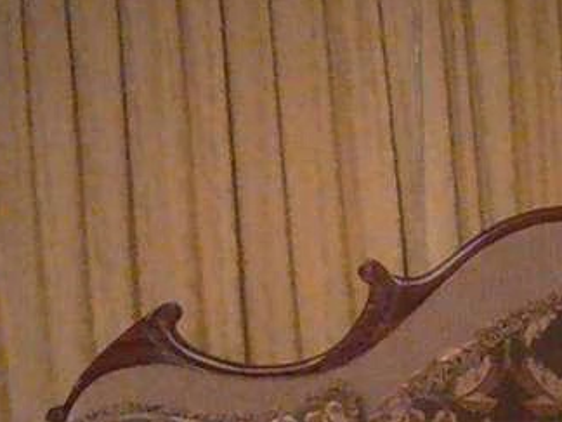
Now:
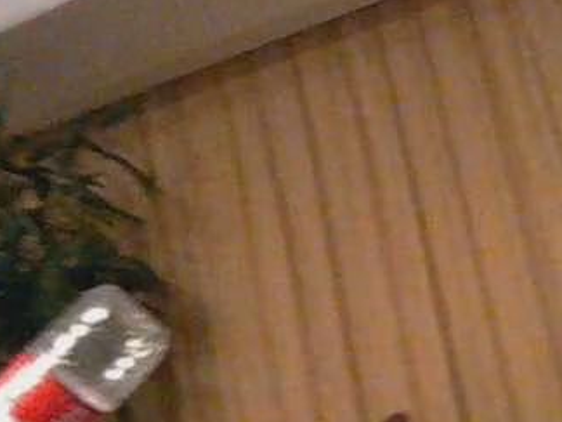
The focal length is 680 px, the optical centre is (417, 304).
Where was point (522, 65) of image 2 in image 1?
out of view
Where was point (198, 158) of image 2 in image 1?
out of view
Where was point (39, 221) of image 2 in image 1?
out of view
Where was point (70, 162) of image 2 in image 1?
out of view
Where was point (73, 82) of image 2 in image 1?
out of view
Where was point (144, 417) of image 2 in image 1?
out of view
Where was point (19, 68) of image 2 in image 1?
out of view
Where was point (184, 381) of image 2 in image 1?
out of view
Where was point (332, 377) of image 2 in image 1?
[107, 263]
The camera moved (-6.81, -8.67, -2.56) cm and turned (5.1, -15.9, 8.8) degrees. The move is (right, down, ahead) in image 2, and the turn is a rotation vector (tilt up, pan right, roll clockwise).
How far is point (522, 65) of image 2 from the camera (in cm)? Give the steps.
In image 1: out of view, so can't triangulate
Depth ≈ 235.6 cm
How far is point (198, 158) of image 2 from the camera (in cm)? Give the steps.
In image 1: out of view, so can't triangulate
Depth ≈ 272.5 cm
